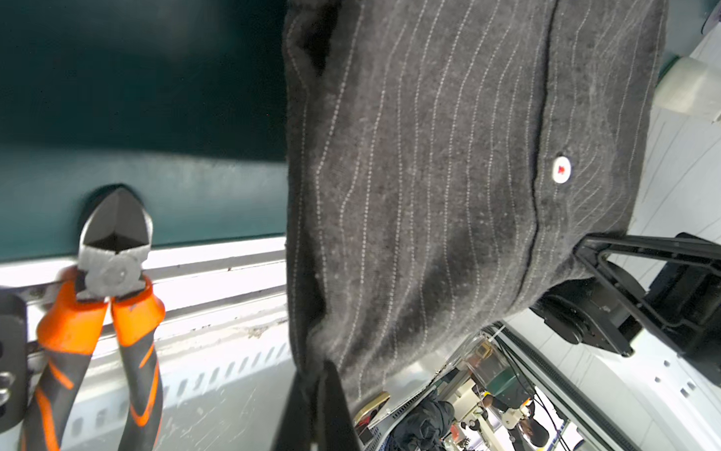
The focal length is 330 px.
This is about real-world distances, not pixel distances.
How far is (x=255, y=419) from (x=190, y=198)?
245 millimetres

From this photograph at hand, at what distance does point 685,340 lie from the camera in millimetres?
245

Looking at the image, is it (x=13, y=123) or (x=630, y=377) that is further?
(x=630, y=377)

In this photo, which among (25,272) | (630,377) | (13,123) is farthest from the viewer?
(630,377)

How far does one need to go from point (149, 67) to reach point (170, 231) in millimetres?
61

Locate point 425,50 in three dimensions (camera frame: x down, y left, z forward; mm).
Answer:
(-49, -19, 101)

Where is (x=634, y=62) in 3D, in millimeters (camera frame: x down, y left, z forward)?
(-86, -150, 207)

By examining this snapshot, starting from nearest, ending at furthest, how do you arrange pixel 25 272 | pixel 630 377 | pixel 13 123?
pixel 13 123, pixel 25 272, pixel 630 377

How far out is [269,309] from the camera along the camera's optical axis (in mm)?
203

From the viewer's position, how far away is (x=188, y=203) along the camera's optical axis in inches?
4.81

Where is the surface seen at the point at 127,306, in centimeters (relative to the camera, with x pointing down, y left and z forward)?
(2.8, 8.7, 11.3)

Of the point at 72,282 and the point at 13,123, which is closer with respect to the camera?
the point at 13,123

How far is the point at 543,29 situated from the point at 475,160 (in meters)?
0.05

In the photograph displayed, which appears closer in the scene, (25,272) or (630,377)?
(25,272)

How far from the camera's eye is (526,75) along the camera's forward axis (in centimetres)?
13.8

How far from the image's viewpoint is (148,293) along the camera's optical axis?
0.392 feet

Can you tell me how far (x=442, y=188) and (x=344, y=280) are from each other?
5.1cm

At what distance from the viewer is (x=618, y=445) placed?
2.161 feet

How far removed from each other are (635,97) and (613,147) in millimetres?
29

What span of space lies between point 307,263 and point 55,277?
92 mm

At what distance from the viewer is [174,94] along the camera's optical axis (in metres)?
0.10

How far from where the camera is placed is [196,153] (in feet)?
0.37

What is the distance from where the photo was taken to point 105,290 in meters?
0.11
